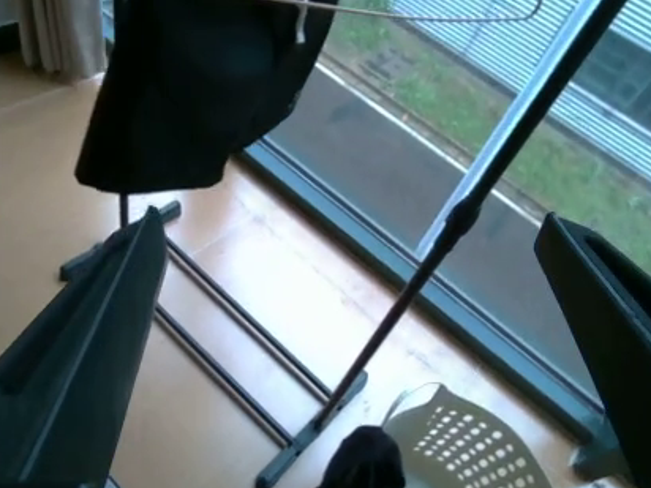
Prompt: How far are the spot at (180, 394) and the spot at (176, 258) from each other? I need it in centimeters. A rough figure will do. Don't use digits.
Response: forty centimetres

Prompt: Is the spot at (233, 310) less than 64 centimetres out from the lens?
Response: no

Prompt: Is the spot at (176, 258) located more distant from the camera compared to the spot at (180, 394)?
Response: yes

